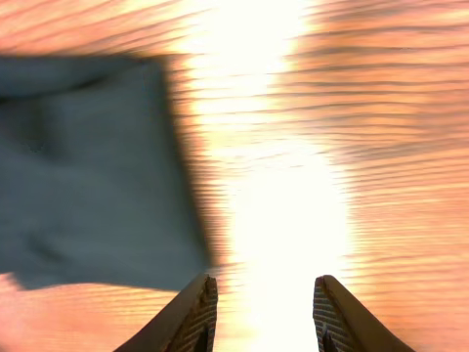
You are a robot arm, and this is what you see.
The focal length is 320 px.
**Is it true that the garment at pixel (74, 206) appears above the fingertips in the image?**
yes

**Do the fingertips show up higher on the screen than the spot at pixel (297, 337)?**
yes

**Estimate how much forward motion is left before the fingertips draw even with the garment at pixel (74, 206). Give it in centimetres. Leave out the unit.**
15.2

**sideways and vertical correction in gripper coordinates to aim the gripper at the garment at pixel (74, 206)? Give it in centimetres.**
15.7 left, 6.1 down

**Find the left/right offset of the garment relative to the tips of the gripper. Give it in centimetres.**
15.7 left

